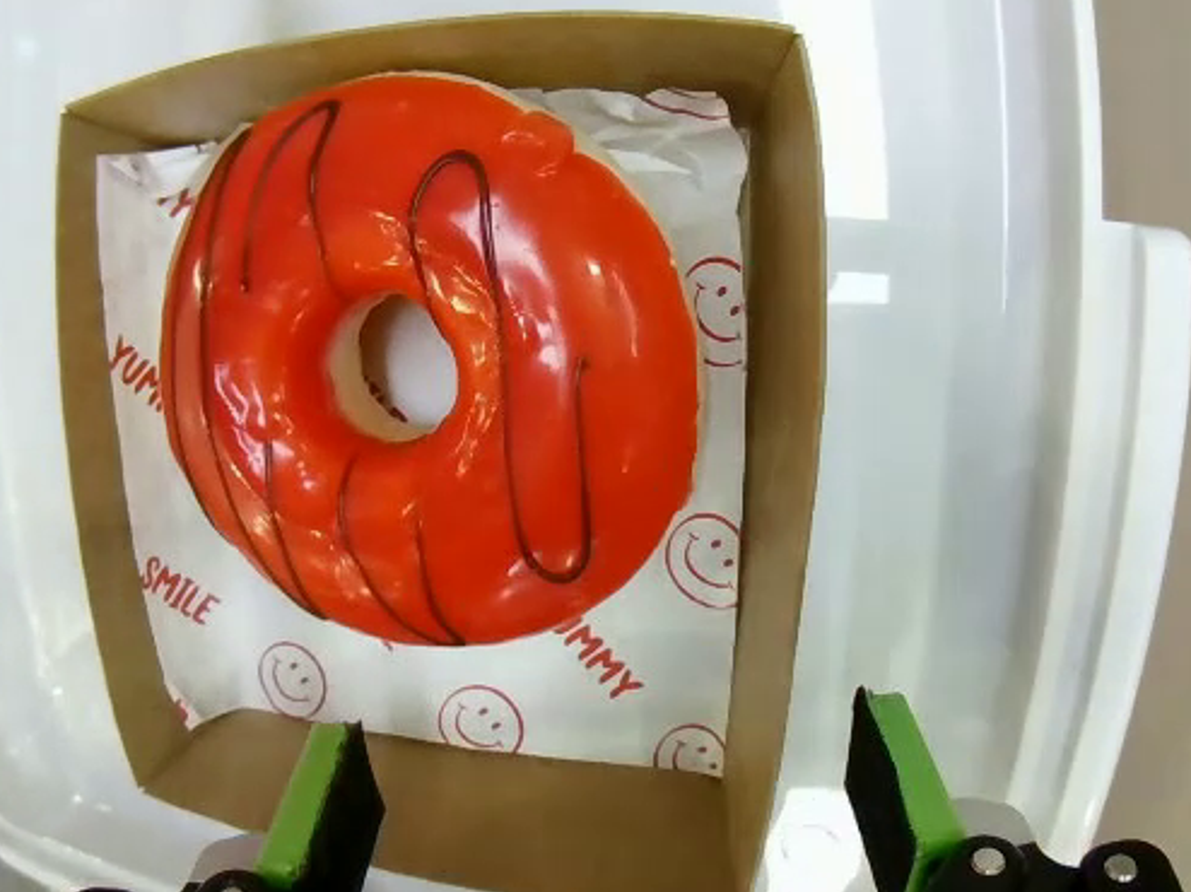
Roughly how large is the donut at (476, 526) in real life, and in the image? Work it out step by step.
Physical size ~ 9.0 cm
Edge pixels: (429, 73), (429, 644)
Apparent size = 644 - 73 = 571 px
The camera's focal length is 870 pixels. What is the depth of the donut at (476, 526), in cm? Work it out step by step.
Depth = focal length * physical size / apparent size = 870 * 9.0 / 571 = 13.7 cm
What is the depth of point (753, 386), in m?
0.14
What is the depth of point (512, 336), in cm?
12.1
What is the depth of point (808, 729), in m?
0.16
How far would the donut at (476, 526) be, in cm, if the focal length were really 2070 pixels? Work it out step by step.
Depth = focal length * physical size / apparent size = 2070 * 9.0 / 571 = 32.6 cm
